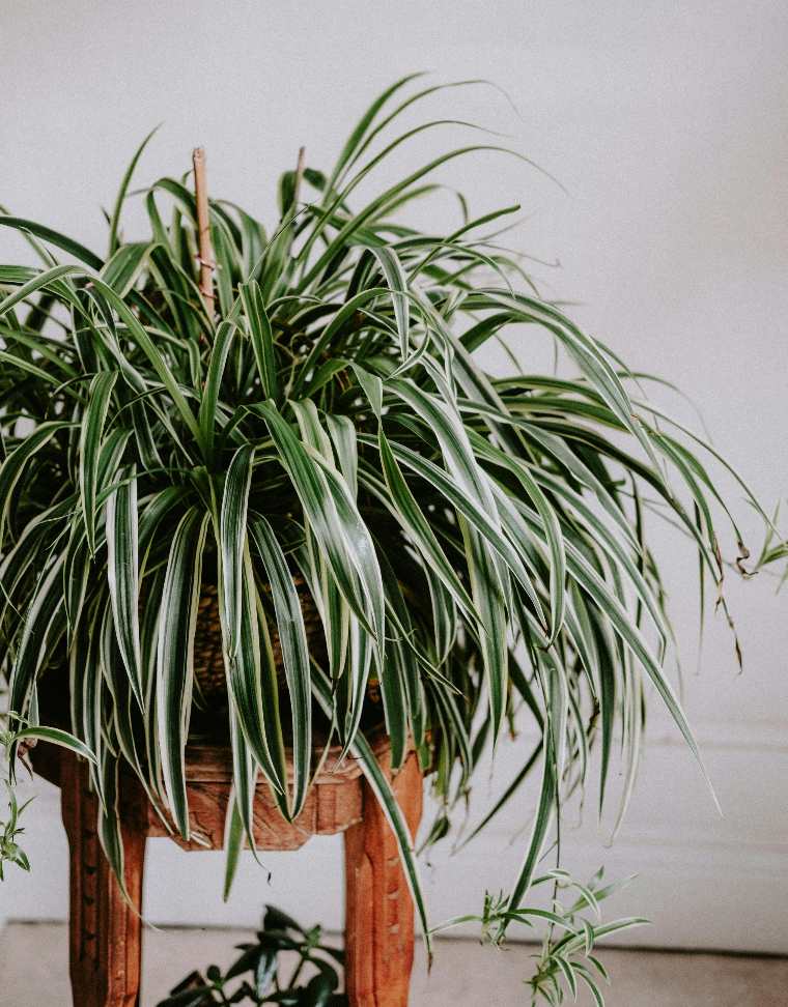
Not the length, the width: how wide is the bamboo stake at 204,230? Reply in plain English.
About 0.8 centimetres across.
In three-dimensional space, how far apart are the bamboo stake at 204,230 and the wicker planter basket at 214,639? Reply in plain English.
About 31.5 centimetres.
